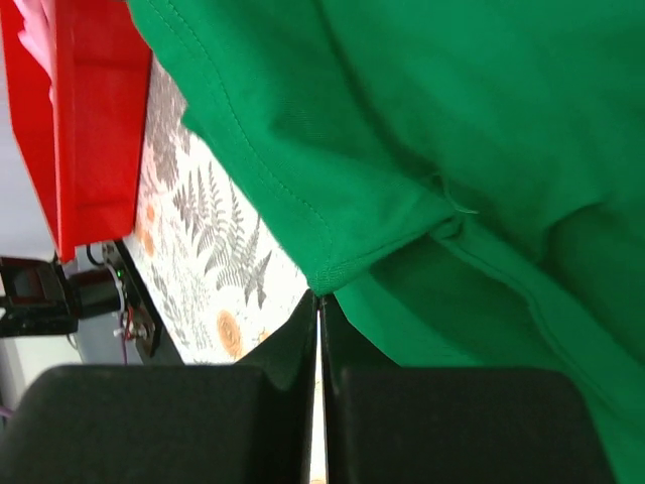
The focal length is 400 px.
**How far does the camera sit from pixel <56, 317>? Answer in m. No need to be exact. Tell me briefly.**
Pixel <56, 317> has a depth from the camera of 0.44 m.

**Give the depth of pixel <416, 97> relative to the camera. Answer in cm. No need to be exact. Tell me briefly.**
The estimated depth of pixel <416, 97> from the camera is 15 cm.

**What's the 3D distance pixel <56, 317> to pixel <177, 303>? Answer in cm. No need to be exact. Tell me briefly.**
From pixel <56, 317> to pixel <177, 303> it is 16 cm.

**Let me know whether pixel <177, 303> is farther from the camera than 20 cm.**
Yes

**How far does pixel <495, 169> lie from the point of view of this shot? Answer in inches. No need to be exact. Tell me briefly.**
In this image, the depth of pixel <495, 169> is roughly 5 in.

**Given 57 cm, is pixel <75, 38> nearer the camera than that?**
Yes

